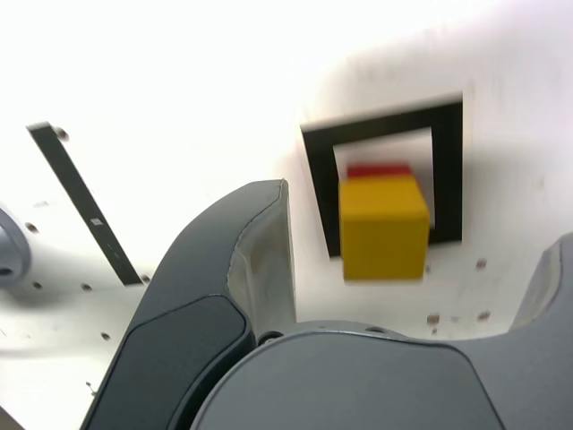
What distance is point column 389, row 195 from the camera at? approximately 19.8 centimeters
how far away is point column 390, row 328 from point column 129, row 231 approximately 23.7 centimeters
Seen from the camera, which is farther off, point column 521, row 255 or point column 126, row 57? point column 521, row 255
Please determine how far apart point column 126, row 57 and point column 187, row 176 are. approximately 8.4 centimeters
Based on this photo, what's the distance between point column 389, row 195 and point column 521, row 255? approximately 13.3 centimeters
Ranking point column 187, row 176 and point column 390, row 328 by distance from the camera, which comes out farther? point column 390, row 328
